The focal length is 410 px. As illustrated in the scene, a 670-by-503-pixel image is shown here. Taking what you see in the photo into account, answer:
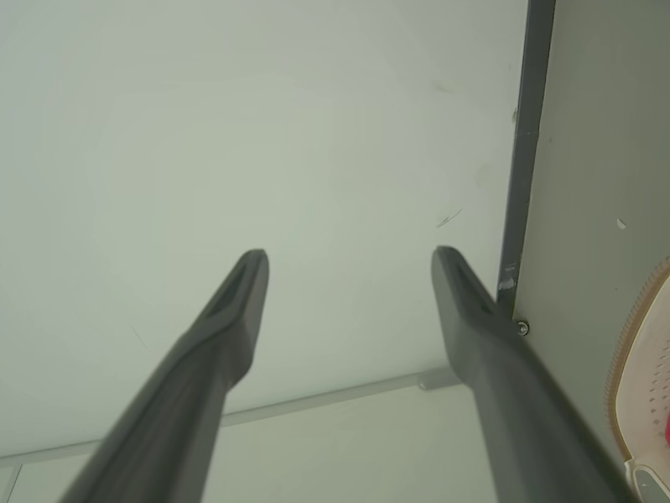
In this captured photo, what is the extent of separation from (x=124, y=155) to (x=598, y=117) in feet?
2.328

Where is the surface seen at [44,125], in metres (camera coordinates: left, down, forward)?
(0.423, -0.184, 0.589)

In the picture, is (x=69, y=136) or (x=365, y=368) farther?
(x=365, y=368)

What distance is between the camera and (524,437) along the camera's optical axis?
0.215 ft

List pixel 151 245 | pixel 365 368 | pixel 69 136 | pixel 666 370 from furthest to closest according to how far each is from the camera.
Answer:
pixel 365 368 > pixel 151 245 > pixel 69 136 > pixel 666 370

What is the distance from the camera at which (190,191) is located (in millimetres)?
692

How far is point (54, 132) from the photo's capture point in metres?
0.597

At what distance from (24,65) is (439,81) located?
0.602 meters

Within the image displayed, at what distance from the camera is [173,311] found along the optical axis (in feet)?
2.720

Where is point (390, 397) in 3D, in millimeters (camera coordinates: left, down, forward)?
(-135, 356, 1022)

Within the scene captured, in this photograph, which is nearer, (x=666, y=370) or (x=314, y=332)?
(x=666, y=370)

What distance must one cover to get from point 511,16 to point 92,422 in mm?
1192

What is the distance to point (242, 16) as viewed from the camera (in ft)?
1.834

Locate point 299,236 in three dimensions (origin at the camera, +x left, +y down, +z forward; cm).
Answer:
(6.6, -2.9, 78.4)

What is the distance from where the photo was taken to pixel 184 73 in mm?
586

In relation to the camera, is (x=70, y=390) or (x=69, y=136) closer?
(x=69, y=136)

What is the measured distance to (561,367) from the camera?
826 millimetres

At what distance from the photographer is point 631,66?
0.520 m

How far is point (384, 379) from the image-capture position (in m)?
1.071

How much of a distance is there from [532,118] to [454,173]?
0.526 feet

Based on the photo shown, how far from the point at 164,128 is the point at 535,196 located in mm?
671

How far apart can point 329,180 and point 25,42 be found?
47.2 cm

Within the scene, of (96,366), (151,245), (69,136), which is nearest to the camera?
(69,136)
